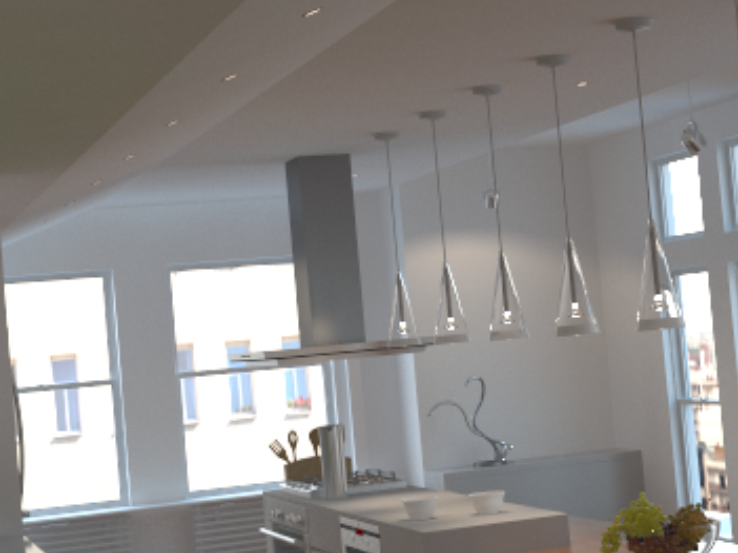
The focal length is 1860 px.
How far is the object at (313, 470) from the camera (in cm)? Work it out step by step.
Edge pixels: (283, 471), (355, 468)
True size ≈ 37.9 cm
Apparent size = sqrt((355 - 283)^2 + (471 - 468)^2) = 72 px
Distance = focal length * true size / apparent size = 1860 * 37.9 / 72 = 979.1 cm
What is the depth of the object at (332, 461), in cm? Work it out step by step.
Edge pixels: (327, 424), (338, 498)
True size ≈ 36.5 cm
Apparent size = sqrt((338 - 327)^2 + (498 - 424)^2) = 75 px
Distance = focal length * true size / apparent size = 1860 * 36.5 / 75 = 905.2 cm
